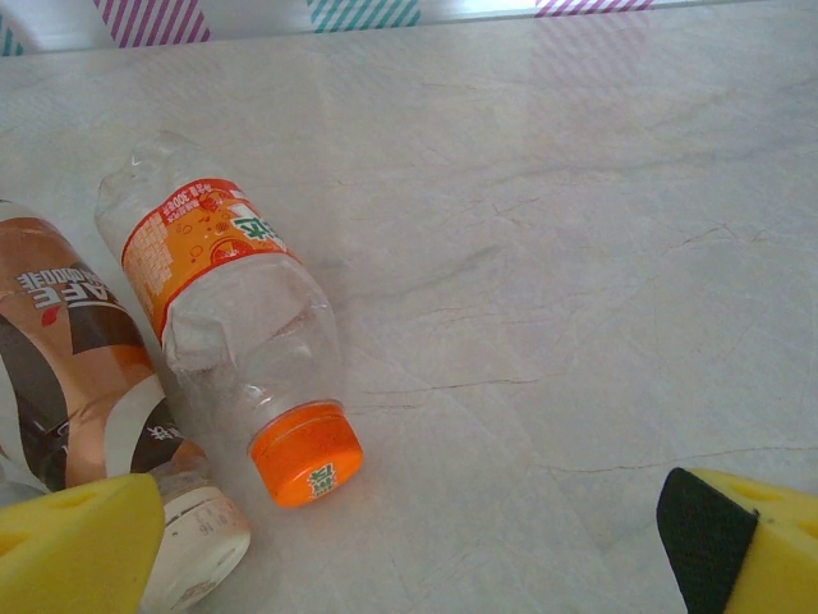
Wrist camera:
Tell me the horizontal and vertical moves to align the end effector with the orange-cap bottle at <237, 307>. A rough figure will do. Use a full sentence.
To aim the arm at the orange-cap bottle at <237, 307>, jog it 0.06 m left and 0.00 m up.

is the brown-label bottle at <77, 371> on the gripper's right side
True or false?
false

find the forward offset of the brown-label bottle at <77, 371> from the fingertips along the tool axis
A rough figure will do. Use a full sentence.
Looking down the gripper's axis, the fingertips are behind the brown-label bottle at <77, 371> by 0.05 m.

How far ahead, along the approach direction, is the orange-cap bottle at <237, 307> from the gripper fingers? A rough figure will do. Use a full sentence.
The along-axis distance from the fingertips to the orange-cap bottle at <237, 307> works out to 0.08 m.

